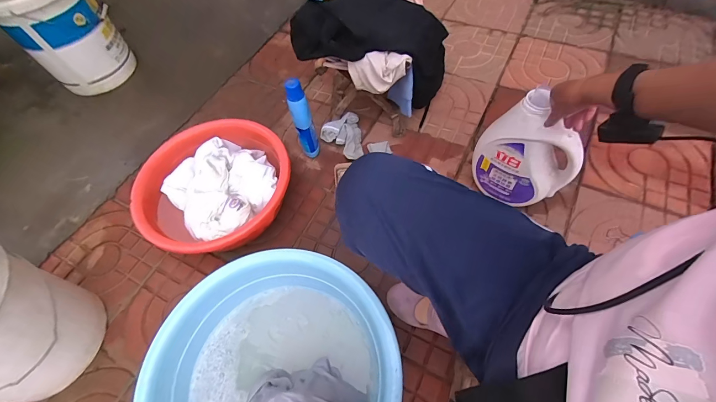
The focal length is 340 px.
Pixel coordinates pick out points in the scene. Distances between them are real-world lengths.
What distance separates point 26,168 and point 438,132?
1.253m

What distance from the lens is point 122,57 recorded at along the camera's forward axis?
1.176 meters

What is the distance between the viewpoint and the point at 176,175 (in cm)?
88.3

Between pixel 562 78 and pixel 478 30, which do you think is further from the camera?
pixel 478 30

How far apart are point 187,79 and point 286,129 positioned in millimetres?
497

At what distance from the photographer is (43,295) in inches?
25.46

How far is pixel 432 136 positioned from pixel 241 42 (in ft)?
2.708

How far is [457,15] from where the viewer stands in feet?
4.224

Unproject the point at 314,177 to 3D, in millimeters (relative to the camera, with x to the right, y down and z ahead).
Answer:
(-126, -68, 977)

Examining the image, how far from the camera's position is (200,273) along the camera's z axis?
0.826 m

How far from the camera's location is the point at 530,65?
3.766 feet

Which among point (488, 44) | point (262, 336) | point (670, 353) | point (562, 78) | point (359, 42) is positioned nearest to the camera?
point (670, 353)

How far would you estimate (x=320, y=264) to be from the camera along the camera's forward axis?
2.211ft

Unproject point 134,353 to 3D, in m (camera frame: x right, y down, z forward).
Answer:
(-0.501, 0.341, 0.752)

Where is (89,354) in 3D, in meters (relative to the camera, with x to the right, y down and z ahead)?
(-0.562, 0.321, 0.701)

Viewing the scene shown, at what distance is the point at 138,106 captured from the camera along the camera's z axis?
1.192 m

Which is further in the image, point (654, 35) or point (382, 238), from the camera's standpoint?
point (654, 35)

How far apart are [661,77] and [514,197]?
0.772 meters

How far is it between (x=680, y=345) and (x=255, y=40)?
1430 mm

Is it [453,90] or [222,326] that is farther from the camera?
[453,90]

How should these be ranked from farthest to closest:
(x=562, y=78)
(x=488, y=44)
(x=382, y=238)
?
(x=488, y=44) > (x=562, y=78) > (x=382, y=238)

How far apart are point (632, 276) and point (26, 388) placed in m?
0.957

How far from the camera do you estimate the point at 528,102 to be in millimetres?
661
